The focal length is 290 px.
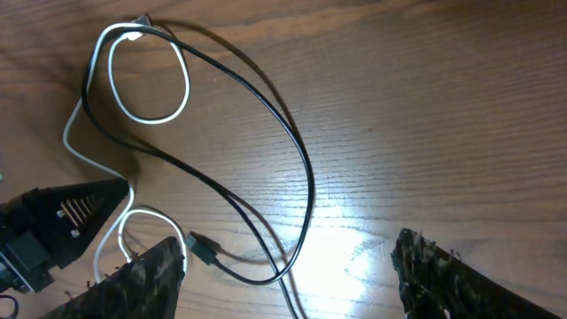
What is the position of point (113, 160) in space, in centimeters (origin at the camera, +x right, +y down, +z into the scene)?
(-18.7, 0.3, 32.1)

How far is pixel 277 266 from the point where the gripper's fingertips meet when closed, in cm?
21.3

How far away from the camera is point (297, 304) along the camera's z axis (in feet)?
0.98

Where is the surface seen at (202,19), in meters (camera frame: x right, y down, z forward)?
(-0.069, -0.122, 0.251)

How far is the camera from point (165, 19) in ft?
0.86

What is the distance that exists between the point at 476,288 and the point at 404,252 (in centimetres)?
2.5

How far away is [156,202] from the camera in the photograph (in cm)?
31.8

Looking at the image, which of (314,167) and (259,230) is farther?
(259,230)

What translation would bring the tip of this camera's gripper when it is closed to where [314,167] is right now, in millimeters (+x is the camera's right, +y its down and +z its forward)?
(30, -27, 162)

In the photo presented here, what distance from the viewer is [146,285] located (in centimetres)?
8.0

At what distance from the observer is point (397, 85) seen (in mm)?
221

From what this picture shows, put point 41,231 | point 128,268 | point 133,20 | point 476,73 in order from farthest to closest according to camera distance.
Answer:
point 133,20, point 41,231, point 476,73, point 128,268

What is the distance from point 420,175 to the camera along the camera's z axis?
232mm

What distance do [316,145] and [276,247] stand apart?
0.370ft

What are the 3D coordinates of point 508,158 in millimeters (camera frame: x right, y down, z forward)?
(169, 0, 211)

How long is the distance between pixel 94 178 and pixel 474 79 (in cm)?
39.0

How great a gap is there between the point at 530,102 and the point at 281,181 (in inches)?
7.76

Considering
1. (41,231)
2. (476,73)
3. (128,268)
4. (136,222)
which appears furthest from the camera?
(136,222)

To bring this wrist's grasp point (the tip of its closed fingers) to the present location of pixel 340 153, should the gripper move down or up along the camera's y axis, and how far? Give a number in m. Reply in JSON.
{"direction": "up", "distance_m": 0.039}

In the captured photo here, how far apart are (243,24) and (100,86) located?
172mm

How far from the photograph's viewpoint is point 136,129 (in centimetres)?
30.1

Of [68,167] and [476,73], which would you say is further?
[68,167]

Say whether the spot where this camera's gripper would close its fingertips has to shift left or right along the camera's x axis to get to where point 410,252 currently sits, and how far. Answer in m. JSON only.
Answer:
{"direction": "right", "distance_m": 0.038}

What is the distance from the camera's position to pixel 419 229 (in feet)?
0.80

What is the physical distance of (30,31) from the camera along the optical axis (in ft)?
1.01

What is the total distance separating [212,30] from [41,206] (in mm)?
203

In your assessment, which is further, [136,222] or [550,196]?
[136,222]
